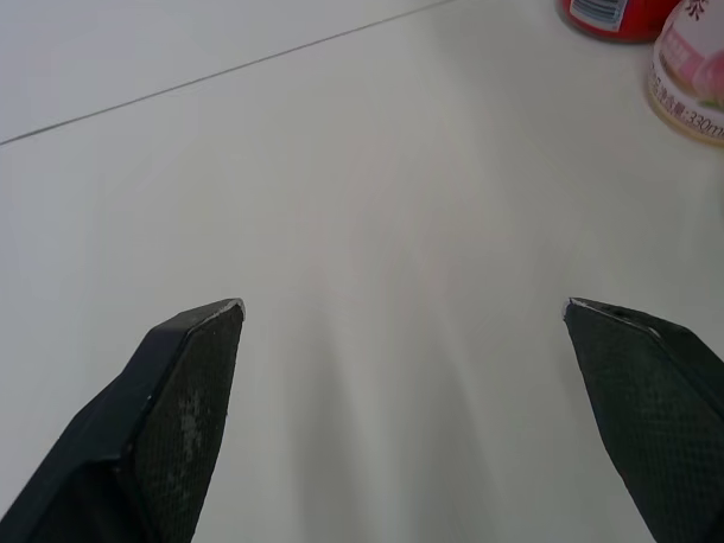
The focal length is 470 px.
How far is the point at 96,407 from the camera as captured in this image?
0.203 feet

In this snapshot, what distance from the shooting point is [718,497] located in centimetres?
5.9

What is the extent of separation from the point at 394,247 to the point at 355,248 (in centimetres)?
1.5

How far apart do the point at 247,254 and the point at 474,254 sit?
8.6 centimetres

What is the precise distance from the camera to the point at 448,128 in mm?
195

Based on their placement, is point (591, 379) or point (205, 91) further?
point (205, 91)

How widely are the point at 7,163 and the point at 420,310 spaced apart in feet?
0.72

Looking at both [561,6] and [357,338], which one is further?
[561,6]

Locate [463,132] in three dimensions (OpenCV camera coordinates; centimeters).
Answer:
(4.2, -5.8, 19.3)

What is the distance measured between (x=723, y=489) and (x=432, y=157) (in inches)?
5.97

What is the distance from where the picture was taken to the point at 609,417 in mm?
83

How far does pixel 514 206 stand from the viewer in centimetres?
17.3

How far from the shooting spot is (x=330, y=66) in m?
0.22

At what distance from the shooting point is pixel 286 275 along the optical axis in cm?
17.5

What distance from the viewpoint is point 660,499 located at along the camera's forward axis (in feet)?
0.23

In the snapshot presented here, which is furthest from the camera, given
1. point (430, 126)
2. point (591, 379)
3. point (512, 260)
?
point (430, 126)

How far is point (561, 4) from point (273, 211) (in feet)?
0.54

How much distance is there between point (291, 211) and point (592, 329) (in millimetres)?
127

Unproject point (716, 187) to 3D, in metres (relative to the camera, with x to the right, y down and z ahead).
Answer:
(0.125, -0.030, 0.162)

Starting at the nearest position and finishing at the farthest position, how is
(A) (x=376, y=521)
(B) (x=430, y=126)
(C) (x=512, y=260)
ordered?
1. (A) (x=376, y=521)
2. (C) (x=512, y=260)
3. (B) (x=430, y=126)

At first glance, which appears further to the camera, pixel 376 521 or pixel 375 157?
pixel 375 157

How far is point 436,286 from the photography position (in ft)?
0.54

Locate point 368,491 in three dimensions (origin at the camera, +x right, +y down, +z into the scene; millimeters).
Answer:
(2, 65, 138)
